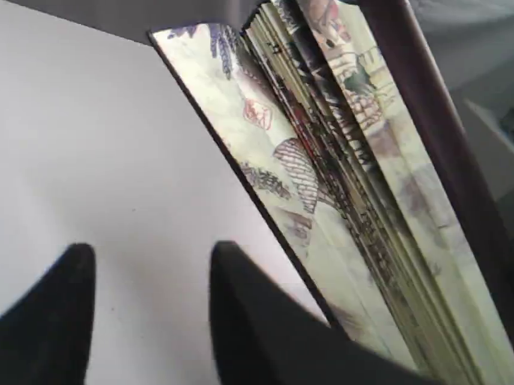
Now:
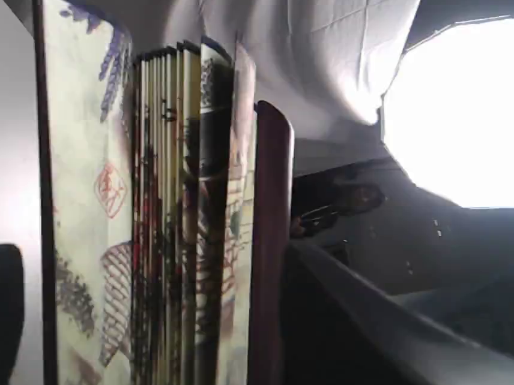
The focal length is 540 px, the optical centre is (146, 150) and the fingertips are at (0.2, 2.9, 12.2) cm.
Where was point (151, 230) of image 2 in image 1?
[306, 124]
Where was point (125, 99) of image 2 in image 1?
[241, 58]
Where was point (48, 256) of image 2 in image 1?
[233, 163]
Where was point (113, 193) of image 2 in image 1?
[261, 115]
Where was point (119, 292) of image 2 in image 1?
[299, 169]
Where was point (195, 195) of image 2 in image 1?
[315, 84]
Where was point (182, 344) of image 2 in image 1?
[358, 177]
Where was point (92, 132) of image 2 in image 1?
[224, 88]
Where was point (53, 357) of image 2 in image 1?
[267, 214]
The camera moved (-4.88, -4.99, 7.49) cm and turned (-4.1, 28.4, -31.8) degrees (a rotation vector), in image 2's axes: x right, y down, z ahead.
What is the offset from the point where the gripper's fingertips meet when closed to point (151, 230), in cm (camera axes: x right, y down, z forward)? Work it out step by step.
Match in image 1: (306, 124)
Lens distortion: small
With the camera's turn undone = (306, 124) rotated by (4.1, -28.4, 31.8) degrees = (46, 101)
Disparity in y = 101 − 230 = -129 px
Pixels from centre = 101 − 150 = -49 px
Depth = (focal length × move down − pixels from centre × move ahead) / disparity = (540 × (-4.99) − (-49) × 7.49) / (-129) = (-2694.6 − (-367.01)) / (-129) = -2327.59 / (-129) = 18.0 cm
Right of the camera = (x − centre x) × depth / focal length = (151 − 146) × 18.0 / 540 = 0.2 cm
Down from the camera = (y − centre y) × depth / focal length = (230 − 150) × 18.0 / 540 = 2.7 cm
From the fingertips = (right, down, depth) − fingertips = (0.2, 2.7, 18.0) − (0.2, 2.9, 12.2) = (0.0, -0.2, 5.8) cm
If I closed now, would that point be between the fingertips? no
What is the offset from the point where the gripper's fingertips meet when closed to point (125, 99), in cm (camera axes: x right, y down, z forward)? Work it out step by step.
Match in image 1: (241, 58)
Lens distortion: small
With the camera's turn undone = (241, 58) rotated by (4.1, -28.4, 31.8) degrees = (28, 8)
Disparity in x = 28 − 125 = -97 px
Pixels from centre = 28 − 146 = -118 px
Depth = (focal length × move right − pixels from centre × move ahead) / disparity = (540 × (-4.88) − (-118) × 7.49) / (-97) = (-2635.2 − (-883.82)) / (-97) = -1751.38 / (-97) = 18.1 cm
Right of the camera = (x − centre x) × depth / focal length = (125 − 146) × 18.1 / 540 = -0.7 cm
Down from the camera = (y − centre y) × depth / focal length = (99 − 150) × 18.1 / 540 = -1.7 cm
From the fingertips = (right, down, depth) − fingertips = (-0.7, -1.7, 18.1) − (0.2, 2.9, 12.2) = (-0.9, -4.6, 5.9) cm
If I closed now, would that point be between the fingertips? no
